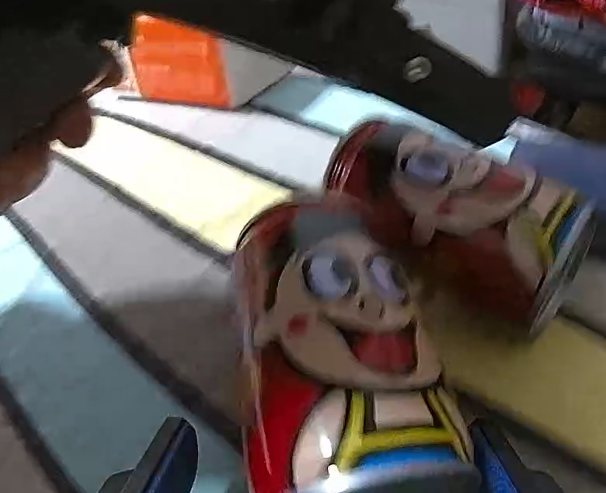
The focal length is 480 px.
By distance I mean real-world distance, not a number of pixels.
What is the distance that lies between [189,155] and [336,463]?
21.4 cm

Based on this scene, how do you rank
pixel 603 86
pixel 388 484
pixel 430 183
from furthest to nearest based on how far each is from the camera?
pixel 603 86
pixel 430 183
pixel 388 484

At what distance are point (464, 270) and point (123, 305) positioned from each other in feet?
0.431

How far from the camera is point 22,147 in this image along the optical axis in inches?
4.45

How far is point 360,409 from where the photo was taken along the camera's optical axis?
0.090 metres

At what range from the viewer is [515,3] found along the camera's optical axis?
727 millimetres

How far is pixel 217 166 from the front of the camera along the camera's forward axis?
25.1 cm

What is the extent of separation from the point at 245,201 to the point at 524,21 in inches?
24.33

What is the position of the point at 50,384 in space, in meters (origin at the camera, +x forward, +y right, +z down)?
(0.159, -0.098, 0.050)

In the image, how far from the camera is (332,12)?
0.084 metres

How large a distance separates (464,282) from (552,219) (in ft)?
0.119

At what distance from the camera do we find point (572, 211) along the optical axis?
0.463 ft

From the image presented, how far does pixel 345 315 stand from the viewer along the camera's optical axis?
10.8 cm

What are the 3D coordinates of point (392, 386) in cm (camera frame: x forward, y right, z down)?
(9.5, 1.9, 2.9)

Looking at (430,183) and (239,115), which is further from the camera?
(239,115)

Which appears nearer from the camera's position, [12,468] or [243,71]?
[12,468]

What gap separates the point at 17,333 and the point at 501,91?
7.97 inches

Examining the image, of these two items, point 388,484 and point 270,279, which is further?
point 270,279

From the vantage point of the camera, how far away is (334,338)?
104 millimetres

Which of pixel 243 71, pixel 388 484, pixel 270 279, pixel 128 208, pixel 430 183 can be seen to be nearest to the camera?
pixel 388 484

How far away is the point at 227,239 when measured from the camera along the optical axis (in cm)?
20.7

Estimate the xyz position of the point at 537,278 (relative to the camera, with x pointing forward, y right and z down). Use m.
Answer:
(0.136, 0.073, 0.009)

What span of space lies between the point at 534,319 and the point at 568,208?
0.039 metres
